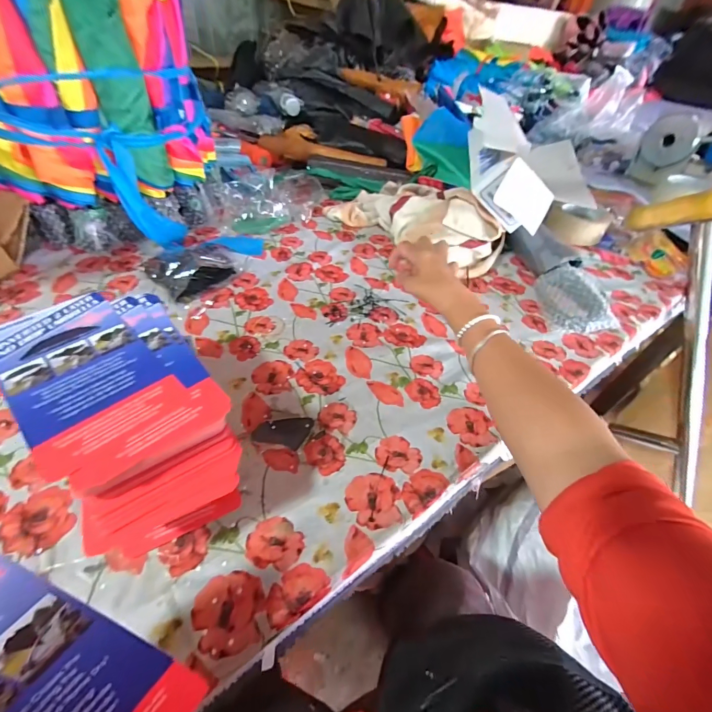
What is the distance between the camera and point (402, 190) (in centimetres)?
66.9

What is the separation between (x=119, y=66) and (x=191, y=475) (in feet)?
1.657

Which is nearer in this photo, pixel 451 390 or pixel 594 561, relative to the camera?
pixel 594 561

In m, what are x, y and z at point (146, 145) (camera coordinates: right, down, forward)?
(-0.294, -0.296, 0.482)

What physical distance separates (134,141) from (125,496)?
0.485 meters

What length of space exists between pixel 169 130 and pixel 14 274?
0.975ft

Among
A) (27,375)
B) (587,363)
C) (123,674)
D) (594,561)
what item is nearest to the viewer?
(123,674)

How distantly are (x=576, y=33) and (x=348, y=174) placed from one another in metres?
1.647

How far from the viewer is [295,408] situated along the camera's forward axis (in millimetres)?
364

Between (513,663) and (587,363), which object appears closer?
(513,663)

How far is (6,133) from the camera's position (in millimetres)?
416

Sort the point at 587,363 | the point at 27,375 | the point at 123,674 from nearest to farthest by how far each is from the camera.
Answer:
the point at 123,674, the point at 27,375, the point at 587,363

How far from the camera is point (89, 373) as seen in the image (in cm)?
25.1

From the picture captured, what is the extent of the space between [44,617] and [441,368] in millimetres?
372

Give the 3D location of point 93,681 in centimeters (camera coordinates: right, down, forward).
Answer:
(-11.8, 14.6, 15.4)

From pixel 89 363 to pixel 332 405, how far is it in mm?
213

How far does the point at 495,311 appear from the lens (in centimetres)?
50.2

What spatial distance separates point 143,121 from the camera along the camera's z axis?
18.14 inches

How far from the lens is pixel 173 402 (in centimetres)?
23.9

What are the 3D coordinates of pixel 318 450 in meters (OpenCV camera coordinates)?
(-0.036, 0.091, 0.329)

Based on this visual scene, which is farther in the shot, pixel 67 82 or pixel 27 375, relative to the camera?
pixel 67 82

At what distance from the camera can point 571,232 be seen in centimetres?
69.0

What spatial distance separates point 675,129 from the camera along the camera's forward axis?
698 millimetres
